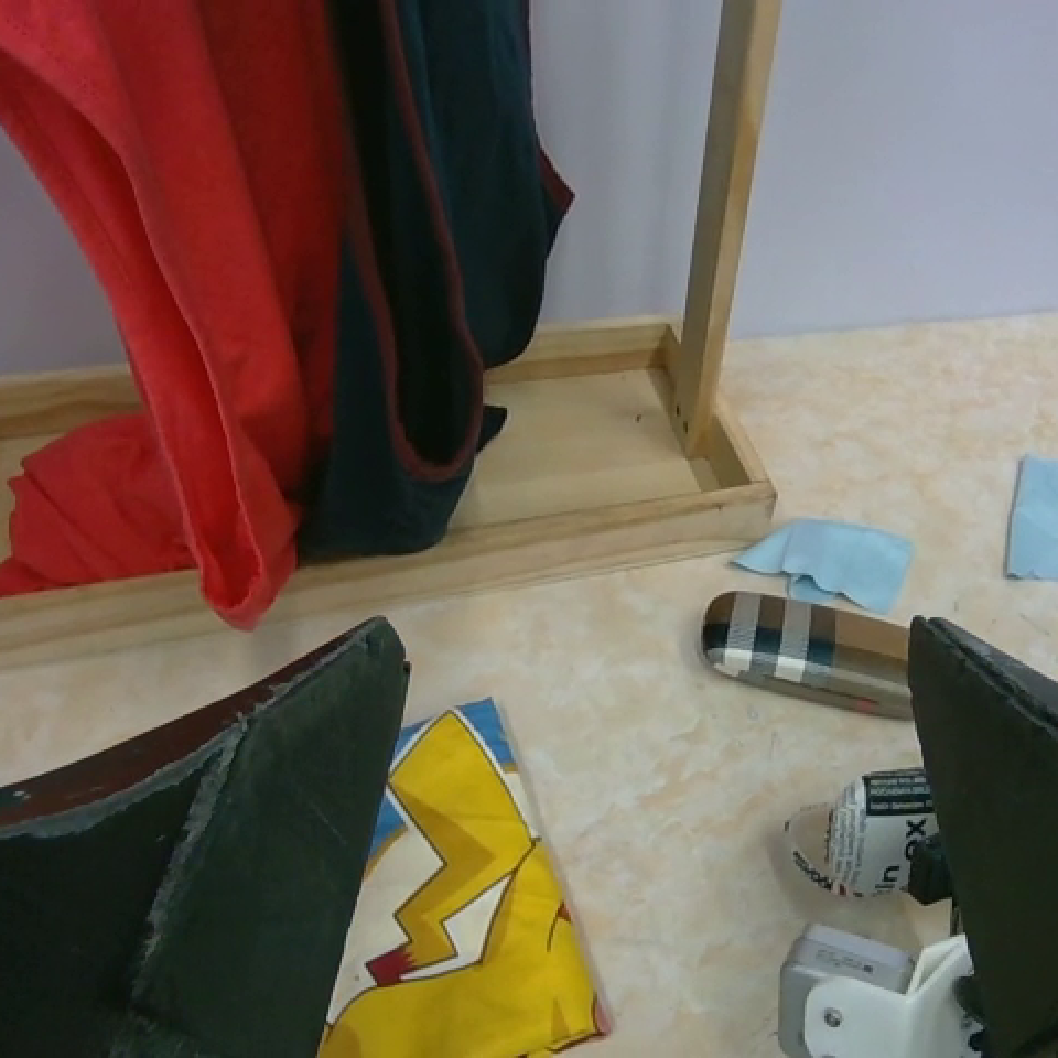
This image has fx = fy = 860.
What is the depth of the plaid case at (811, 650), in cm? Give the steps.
Actual size ~ 5.9 cm
Edge pixels: (800, 695), (822, 607)
Size in pixels = sqrt((822 - 800)**2 + (695 - 607)**2) = 91 px
Distance = focal length * actual size / size in pixels = 860 * 5.9 / 91 = 55.8 cm
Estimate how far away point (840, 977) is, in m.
0.287
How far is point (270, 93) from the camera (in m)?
0.335
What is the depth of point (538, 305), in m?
0.646
